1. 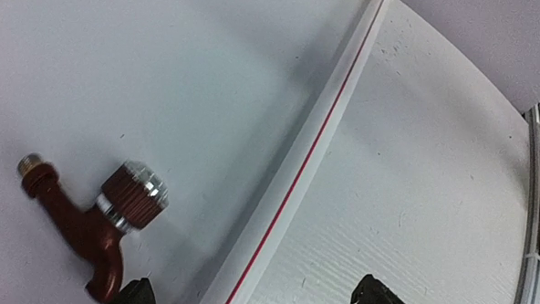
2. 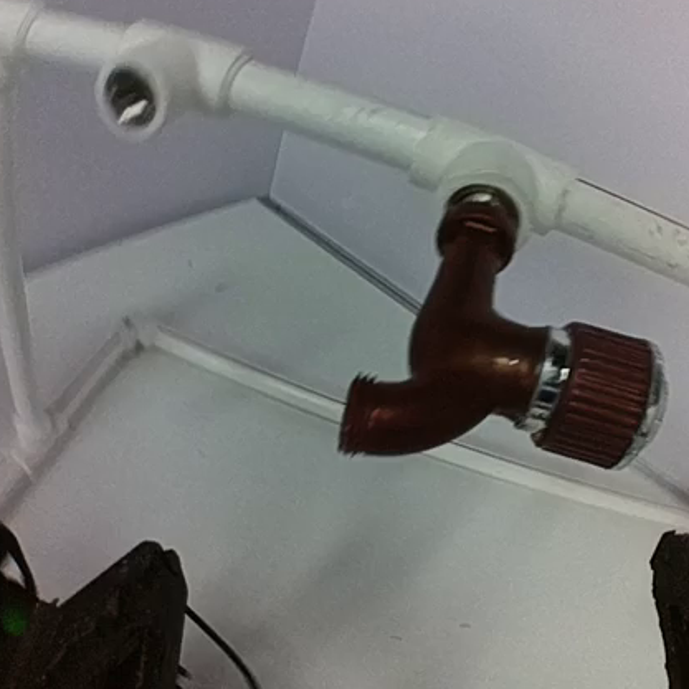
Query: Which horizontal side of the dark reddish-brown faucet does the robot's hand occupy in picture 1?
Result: right
